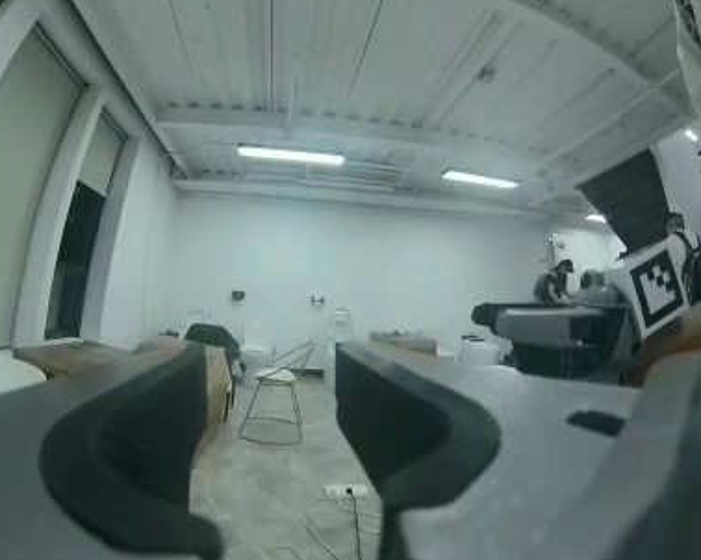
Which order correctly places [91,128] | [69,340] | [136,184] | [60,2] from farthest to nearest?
[136,184] > [69,340] > [91,128] > [60,2]

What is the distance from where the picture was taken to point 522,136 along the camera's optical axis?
291.6 cm

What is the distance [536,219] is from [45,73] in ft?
22.842

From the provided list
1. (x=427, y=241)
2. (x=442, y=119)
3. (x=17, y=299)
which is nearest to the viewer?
(x=17, y=299)

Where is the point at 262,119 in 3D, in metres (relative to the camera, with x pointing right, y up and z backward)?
(-0.798, 1.533, -2.321)

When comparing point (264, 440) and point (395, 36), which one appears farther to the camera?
point (264, 440)

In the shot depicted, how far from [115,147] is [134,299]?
1683 mm

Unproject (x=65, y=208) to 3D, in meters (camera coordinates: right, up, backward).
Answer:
(-1.966, 0.402, -1.301)

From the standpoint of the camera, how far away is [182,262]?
3.409m

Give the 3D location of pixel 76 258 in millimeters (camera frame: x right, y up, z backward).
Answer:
(-2380, 57, -1781)

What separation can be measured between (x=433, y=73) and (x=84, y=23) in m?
2.716

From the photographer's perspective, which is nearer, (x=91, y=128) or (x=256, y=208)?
(x=91, y=128)

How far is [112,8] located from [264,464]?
3.219 metres

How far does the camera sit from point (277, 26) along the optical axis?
4.540 ft

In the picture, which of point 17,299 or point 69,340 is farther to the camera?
point 69,340

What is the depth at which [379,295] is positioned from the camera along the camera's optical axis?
4193 mm

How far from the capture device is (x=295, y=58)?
1491 millimetres

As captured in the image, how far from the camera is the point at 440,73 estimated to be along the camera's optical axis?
76.70 inches

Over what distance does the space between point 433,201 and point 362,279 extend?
5.121ft

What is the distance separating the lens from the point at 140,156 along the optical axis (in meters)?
2.146

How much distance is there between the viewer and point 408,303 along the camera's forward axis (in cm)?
432.1

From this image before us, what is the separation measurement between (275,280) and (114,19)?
11.120ft

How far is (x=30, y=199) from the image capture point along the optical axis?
106.9cm
